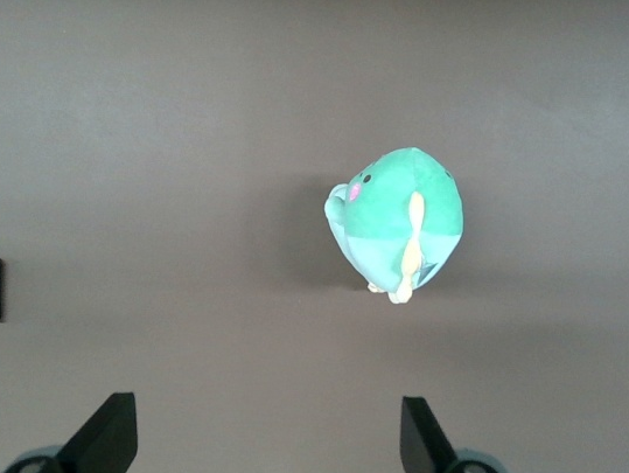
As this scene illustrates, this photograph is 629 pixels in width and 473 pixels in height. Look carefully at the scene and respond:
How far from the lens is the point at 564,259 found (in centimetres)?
55.1

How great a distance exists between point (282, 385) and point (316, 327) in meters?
0.09

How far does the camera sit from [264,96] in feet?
1.74

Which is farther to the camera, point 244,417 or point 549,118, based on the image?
point 244,417

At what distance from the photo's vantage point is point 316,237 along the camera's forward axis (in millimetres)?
548

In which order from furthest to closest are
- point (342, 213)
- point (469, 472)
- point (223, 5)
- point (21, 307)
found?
point (21, 307) > point (223, 5) > point (342, 213) > point (469, 472)

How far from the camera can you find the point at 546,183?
0.54m

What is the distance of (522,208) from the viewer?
54.4cm

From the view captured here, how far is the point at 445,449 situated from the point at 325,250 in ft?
1.43

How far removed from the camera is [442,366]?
0.57 m

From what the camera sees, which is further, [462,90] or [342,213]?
[462,90]

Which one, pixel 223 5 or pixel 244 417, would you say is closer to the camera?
pixel 223 5

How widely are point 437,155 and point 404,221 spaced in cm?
20.5

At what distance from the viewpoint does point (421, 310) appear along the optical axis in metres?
0.56

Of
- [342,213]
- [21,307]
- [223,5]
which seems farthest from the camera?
[21,307]

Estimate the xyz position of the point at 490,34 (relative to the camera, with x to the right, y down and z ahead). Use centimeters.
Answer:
(20.1, -23.1, 52.2)

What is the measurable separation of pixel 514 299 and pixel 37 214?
59.5 centimetres

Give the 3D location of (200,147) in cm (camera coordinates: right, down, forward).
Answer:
(-13.6, -10.5, 53.5)

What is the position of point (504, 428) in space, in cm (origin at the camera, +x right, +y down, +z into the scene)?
(24.2, 24.4, 57.4)

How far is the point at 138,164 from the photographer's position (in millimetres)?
537

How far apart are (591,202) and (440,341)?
0.24 meters

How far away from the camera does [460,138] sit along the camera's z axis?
1.755 ft

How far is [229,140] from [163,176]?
9.0 centimetres
